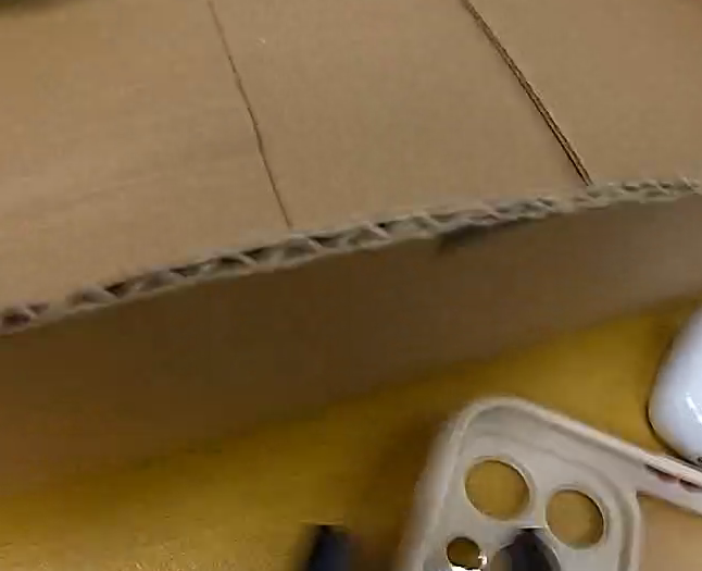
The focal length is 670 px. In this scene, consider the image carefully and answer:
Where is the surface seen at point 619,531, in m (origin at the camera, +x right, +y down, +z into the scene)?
(0.051, 0.046, 0.114)

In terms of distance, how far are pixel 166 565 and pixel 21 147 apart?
0.322 ft

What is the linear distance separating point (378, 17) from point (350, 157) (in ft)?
0.20

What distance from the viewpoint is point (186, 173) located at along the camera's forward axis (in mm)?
143

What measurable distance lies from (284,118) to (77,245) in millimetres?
57

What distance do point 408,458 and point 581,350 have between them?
0.05 meters

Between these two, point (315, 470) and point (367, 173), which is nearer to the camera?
point (315, 470)

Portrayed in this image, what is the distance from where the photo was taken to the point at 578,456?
0.12 metres

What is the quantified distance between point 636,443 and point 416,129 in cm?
9.0

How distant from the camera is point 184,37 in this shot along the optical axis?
0.17 meters

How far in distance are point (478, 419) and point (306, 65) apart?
0.10 metres

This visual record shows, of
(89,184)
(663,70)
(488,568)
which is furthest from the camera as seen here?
(663,70)

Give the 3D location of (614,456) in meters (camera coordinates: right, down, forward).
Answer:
(0.051, 0.033, 0.120)

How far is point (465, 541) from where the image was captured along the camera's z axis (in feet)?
0.36

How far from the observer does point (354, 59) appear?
0.567 ft

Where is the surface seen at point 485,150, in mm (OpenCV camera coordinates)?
(33, -34, 162)

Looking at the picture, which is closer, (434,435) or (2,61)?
(434,435)

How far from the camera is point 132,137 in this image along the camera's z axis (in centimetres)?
14.6

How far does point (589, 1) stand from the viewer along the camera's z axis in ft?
0.72

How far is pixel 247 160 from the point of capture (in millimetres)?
147

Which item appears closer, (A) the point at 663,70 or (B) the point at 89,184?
(B) the point at 89,184

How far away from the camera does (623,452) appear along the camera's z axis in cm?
11.9

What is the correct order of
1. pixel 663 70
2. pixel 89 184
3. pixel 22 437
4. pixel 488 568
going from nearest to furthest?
pixel 22 437 < pixel 488 568 < pixel 89 184 < pixel 663 70
